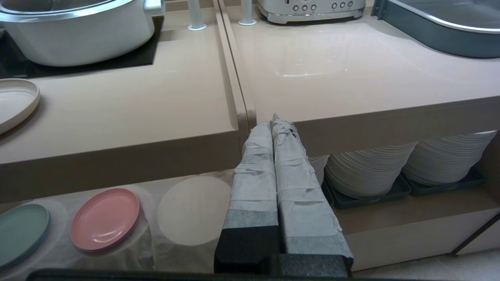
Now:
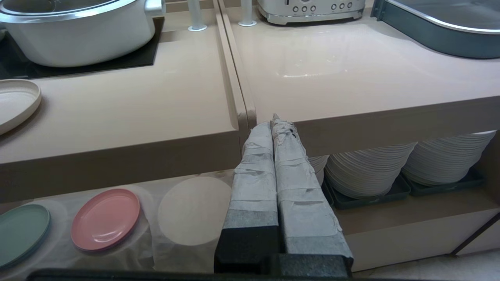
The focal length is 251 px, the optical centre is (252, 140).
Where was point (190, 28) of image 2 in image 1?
[189, 27]
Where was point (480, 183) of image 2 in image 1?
[481, 182]
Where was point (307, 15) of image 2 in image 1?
[307, 14]
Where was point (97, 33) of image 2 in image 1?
[96, 32]
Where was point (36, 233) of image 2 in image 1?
[36, 233]
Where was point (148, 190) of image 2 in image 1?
[148, 190]
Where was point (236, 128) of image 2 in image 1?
[235, 128]
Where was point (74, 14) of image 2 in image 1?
[73, 13]
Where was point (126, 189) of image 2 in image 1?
[126, 189]
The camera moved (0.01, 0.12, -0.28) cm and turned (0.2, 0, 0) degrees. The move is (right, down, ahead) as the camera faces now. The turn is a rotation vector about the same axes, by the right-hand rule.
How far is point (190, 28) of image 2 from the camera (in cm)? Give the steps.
In image 1: (189, 27)
Lens distortion: small
With the camera's turn undone = (189, 27) rotated by (-0.2, 0, 0) degrees = (189, 28)
Disparity in x = 189 - 190 = -1 px, too small to triangulate
Depth by eye: about 71.7 cm
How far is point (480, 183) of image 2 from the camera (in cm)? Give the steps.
In image 1: (481, 182)
Lens distortion: small
With the camera's turn undone = (481, 182) rotated by (-0.2, 0, 0) degrees = (481, 183)
Disparity in x = 481 - 480 = 1 px, too small to triangulate
Depth by eye: about 83.6 cm
